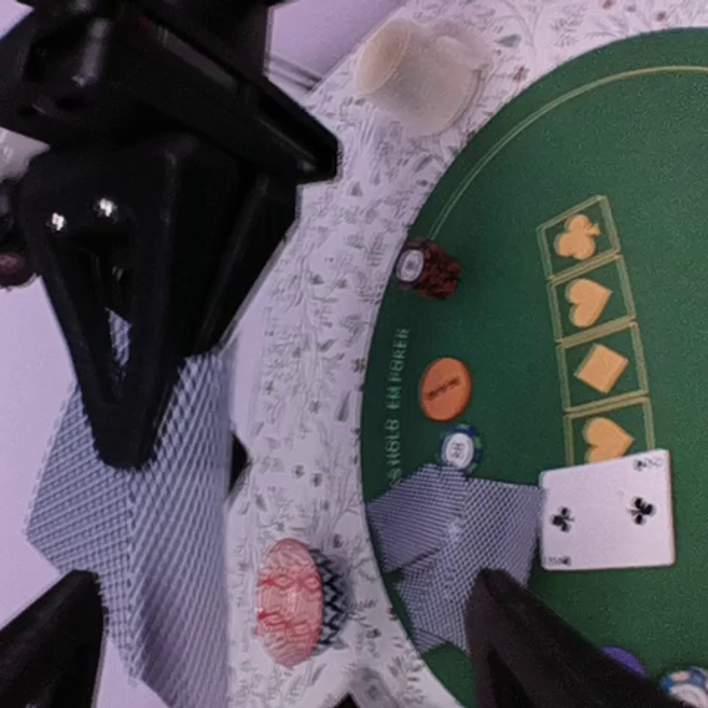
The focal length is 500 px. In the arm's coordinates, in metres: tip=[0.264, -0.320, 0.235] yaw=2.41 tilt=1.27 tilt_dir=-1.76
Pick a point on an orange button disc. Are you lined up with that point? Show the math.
Orange button disc: at (447, 382)
Where the gripper would land, going straight down: (661, 556)
Error right in the image ~ -0.133 m
Error up in the image ~ 0.157 m
Image right, in the arm's axes = (cos(yaw), sin(yaw)) = (cos(2.41), sin(2.41)) = (-0.744, 0.668)
Image up, in the arm's axes = (-sin(yaw), cos(yaw)) = (-0.668, -0.744)
Move = error right * image right + error up * image up = -0.133 * (-0.744, 0.668) + 0.157 * (-0.668, -0.744) = (-0.006, -0.206) m
Target = tip + move = (0.264, -0.320) + (-0.006, -0.206) = (0.258, -0.526) m
Length of the move = sqrt((-0.006)**2 + (-0.206)**2) = 0.206 m
Lined up (within 0.02 m)? 0.206 >= 0.02, so no
